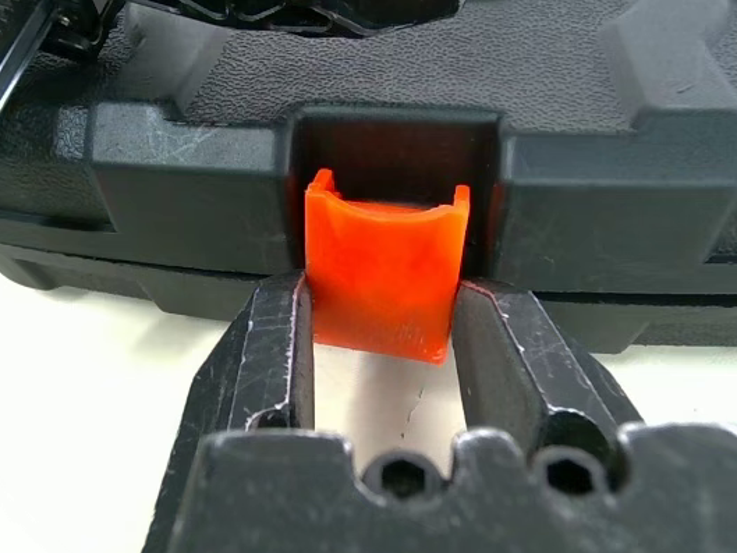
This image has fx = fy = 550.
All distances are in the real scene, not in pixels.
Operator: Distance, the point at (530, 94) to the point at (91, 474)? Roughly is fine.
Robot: My estimate is 5 inches.
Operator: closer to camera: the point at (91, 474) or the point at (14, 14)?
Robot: The point at (14, 14), I think.
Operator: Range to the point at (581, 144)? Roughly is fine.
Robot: Roughly 4 inches.
